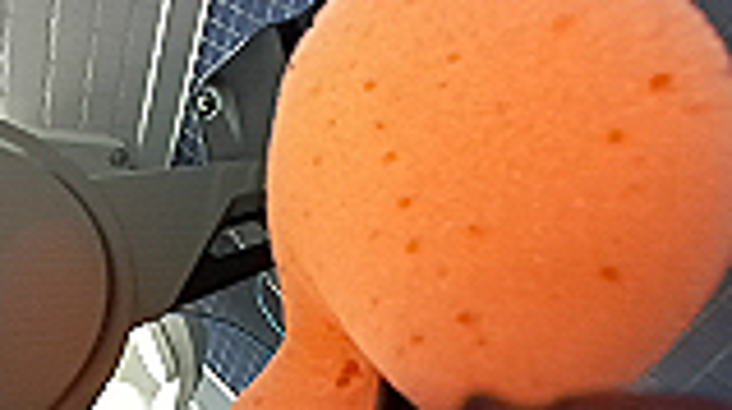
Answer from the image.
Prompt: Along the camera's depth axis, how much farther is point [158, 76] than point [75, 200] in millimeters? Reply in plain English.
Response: By about 951 millimetres.

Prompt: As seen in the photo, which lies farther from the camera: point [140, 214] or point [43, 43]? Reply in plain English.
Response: It's point [43, 43].

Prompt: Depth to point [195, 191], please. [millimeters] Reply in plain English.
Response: It's about 227 millimetres away.

